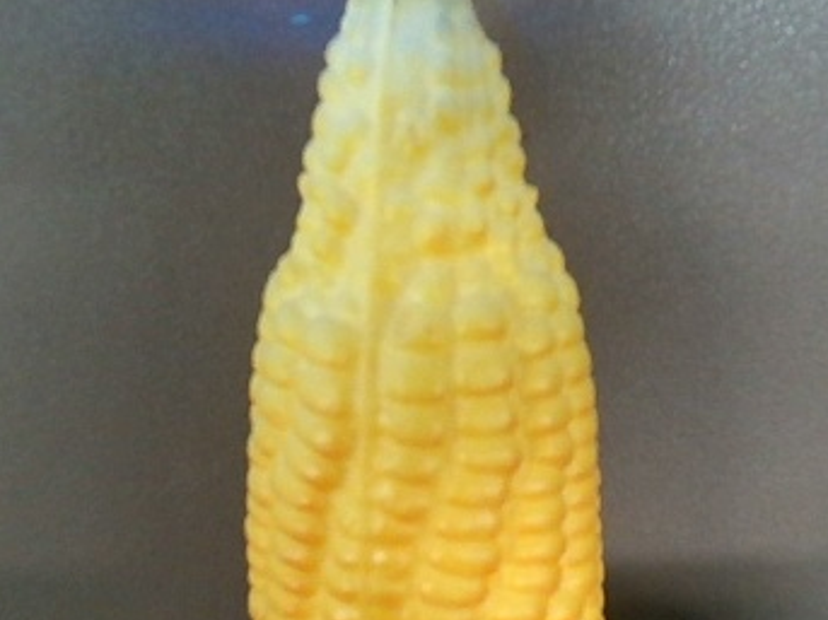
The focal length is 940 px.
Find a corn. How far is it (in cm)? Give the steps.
Location: (428, 565)
Endpoints: (248, 483), (600, 470)
Size in the image = √((600 − 248)² + (483 − 470)²) = 352 px
Actual size ≈ 4.1 cm
Depth = focal length × actual size / size in the image = 940 × 4.1 / 352 = 10.9 cm
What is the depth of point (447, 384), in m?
0.095
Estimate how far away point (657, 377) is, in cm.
13.1
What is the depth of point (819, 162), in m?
0.119
